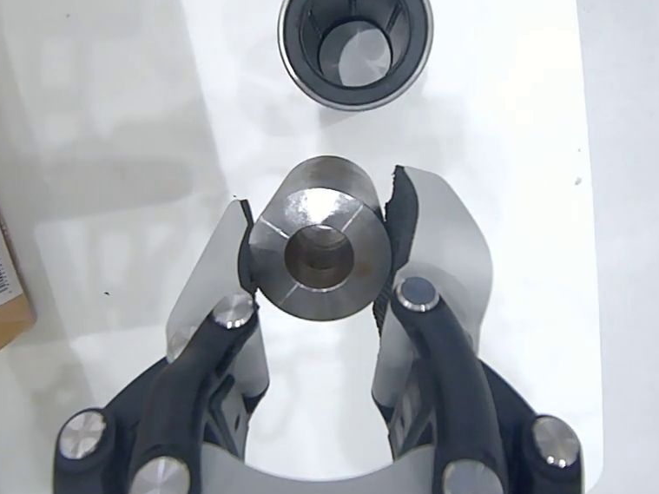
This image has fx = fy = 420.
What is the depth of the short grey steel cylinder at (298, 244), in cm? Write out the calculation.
Actual span ≈ 3.4 cm
Edges: (252, 257), (382, 223)
Span in the image = √((382 - 252)² + (257 - 223)²) = 134 px
Depth = focal length · actual span / span in the image = 420 · 3.4 / 134 = 10.7 cm
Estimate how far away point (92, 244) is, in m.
0.237
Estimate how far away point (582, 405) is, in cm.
23.5
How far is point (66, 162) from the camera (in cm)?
22.7
